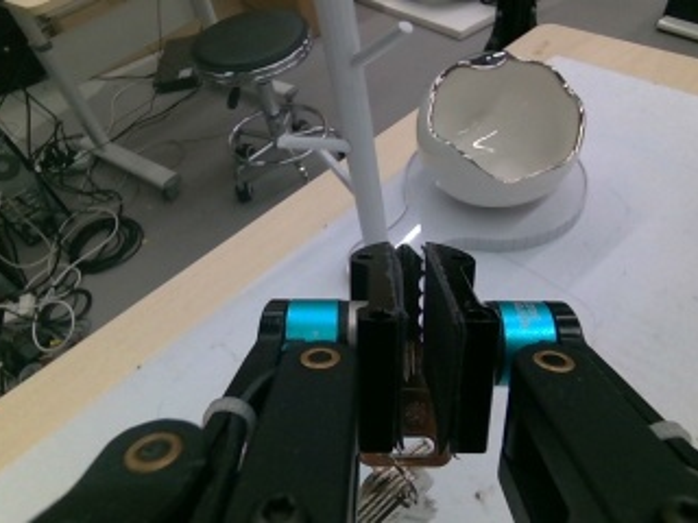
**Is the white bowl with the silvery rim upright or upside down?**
Upright, tilted slightly

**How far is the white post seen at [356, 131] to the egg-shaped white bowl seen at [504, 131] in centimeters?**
20.3 centimetres.

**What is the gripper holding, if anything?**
It is holding a bunch of keys by a brownish tag or key head.

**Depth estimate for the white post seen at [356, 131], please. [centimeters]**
28.6 centimetres.

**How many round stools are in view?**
There is one round stool.

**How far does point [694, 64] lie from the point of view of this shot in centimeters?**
57.0 centimetres.

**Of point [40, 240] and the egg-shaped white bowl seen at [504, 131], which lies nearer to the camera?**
The egg-shaped white bowl seen at [504, 131].

